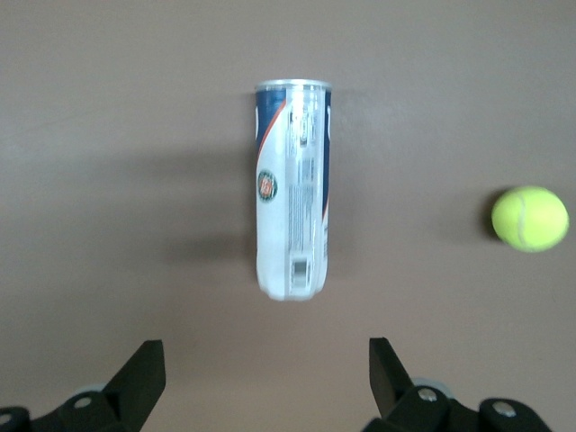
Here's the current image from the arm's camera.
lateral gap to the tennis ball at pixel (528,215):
right 10 inches
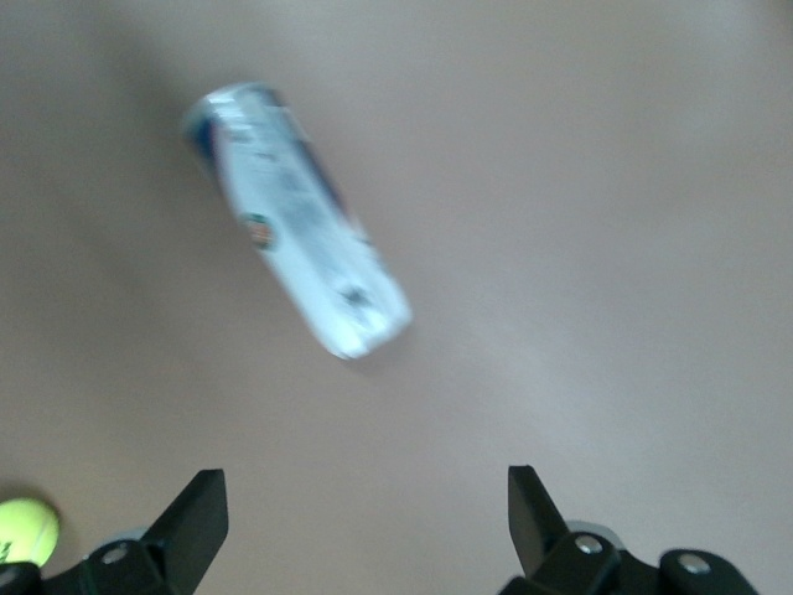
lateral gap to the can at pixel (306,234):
left 2 inches
